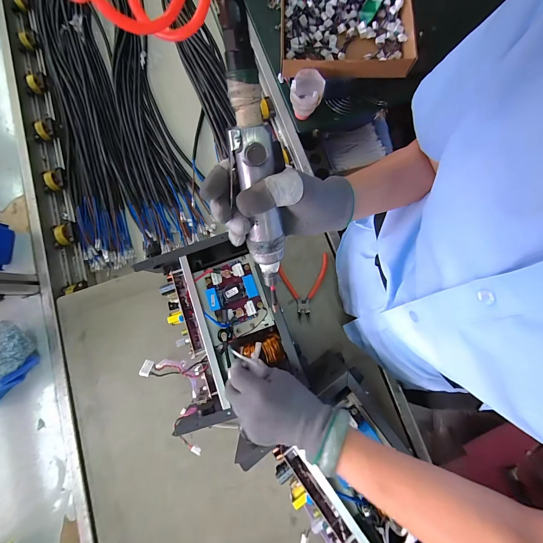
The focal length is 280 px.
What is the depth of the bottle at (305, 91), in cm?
61.5
